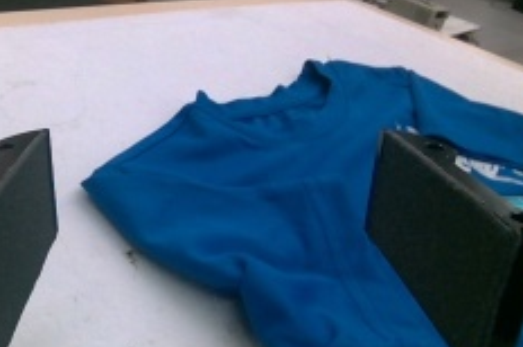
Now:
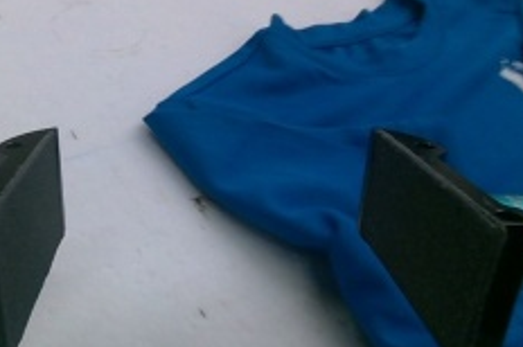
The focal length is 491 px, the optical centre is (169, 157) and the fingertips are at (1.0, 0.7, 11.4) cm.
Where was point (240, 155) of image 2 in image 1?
[166, 211]
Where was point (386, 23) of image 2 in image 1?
[299, 97]
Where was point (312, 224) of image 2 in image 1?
[226, 267]
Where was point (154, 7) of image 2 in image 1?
[93, 86]
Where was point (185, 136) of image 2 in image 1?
[119, 197]
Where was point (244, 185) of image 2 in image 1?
[170, 237]
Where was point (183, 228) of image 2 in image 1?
[116, 278]
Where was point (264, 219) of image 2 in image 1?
[187, 266]
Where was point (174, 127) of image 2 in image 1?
[109, 190]
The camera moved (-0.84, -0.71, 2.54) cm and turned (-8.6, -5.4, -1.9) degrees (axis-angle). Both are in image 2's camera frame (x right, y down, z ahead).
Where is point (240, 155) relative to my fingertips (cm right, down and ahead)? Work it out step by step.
Match in image 1: (166, 211)
Lens distortion: small
Corrected for the turn = (166, 211) rotated by (8.6, 5.4, 1.9) degrees = (212, 138)
Disparity in x = 212 - 240 = -28 px
Pixels from centre = 212 - 169 = 43 px
Depth = (focal length * move right - pixels from centre * move ahead) / disparity = (491 * (-0.84) - 43 * 2.54) / (-28) = (-412.44 - 109.22) / (-28) = -521.66 / (-28) = 18.6 cm
Right of the camera = (x - centre x) * depth / focal length = (240 - 169) * 18.6 / 491 = 2.7 cm
Down from the camera = (y - centre y) * depth / focal length = (155 - 157) * 18.6 / 491 = -0.1 cm
Offset = (right, down, depth) - fingertips = (2.7, -0.1, 18.6) - (1.0, 0.7, 11.4) = (1.7, -0.8, 7.2) cm
Would the fingertips close on that exact spot? no
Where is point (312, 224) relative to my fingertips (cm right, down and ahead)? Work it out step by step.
Match in image 1: (226, 267)
Lens distortion: small
Corrected for the turn = (226, 267) rotated by (8.6, 5.4, 1.9) degrees = (269, 195)
Disparity in x = 269 - 312 = -43 px
Pixels from centre = 269 - 169 = 100 px
Depth = (focal length * move right - pixels from centre * move ahead) / disparity = (491 * (-0.84) - 100 * 2.54) / (-43) = (-412.44 - 254) / (-43) = -666.44 / (-43) = 15.5 cm
Right of the camera = (x - centre x) * depth / focal length = (312 - 169) * 15.5 / 491 = 4.5 cm
Down from the camera = (y - centre y) * depth / focal length = (224 - 157) * 15.5 / 491 = 2.1 cm
Offset = (right, down, depth) - fingertips = (4.5, 2.1, 15.5) - (1.0, 0.7, 11.4) = (3.5, 1.4, 4.1) cm
Would the fingertips close on that exact spot? no
